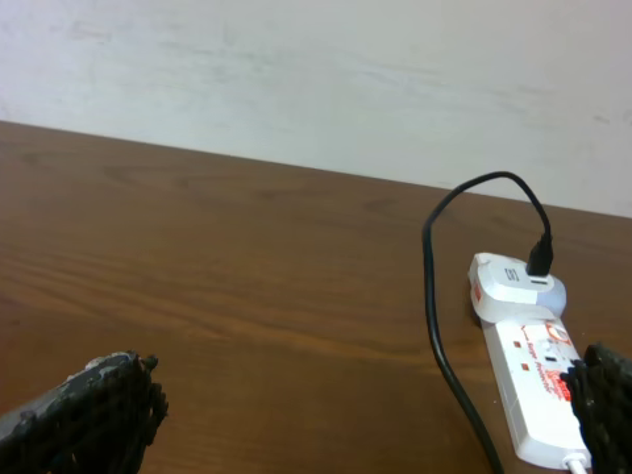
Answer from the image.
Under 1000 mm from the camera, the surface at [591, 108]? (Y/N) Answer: Y
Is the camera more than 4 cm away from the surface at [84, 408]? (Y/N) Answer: Y
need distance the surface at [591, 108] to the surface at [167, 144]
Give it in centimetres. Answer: 59.1 cm
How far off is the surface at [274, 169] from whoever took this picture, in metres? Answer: 0.618 m
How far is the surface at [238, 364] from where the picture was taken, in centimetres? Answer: 31.4 cm
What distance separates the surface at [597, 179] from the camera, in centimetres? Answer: 57.9 cm
